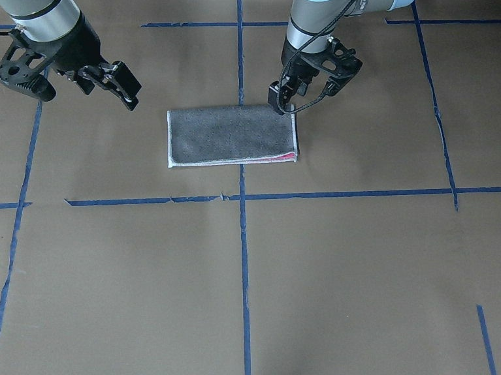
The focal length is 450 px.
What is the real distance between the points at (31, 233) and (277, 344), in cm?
46.8
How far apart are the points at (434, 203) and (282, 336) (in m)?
0.367
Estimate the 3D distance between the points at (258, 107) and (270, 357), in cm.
44.8
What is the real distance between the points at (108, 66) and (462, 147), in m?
0.668
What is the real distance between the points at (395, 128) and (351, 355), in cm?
43.2
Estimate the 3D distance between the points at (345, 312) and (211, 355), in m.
0.230
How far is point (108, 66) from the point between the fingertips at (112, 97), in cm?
11.2
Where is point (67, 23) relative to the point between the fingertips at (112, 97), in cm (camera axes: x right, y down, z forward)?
0.7, -7.5, -17.5
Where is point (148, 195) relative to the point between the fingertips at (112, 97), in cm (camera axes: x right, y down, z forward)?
3.5, 17.2, 9.1
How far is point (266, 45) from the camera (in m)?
0.973
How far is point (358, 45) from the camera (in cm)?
98.9
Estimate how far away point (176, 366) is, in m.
0.720
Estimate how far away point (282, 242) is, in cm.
80.5
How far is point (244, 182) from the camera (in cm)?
84.5
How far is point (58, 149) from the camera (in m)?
0.855
